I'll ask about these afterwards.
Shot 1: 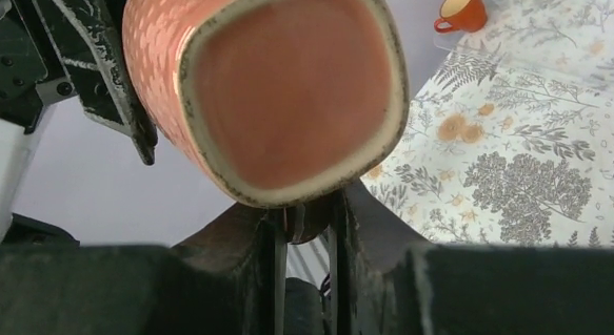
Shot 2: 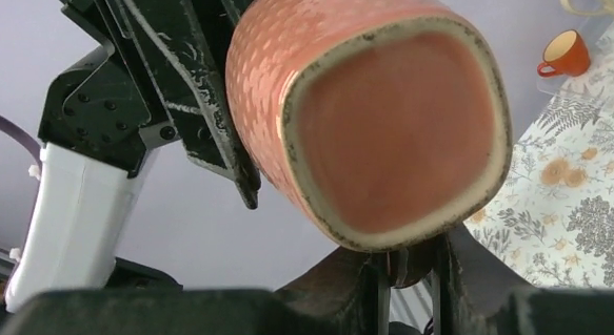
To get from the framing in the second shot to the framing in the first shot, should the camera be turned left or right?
right
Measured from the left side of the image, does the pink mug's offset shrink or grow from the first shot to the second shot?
grow
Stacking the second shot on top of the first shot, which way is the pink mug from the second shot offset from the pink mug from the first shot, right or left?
right
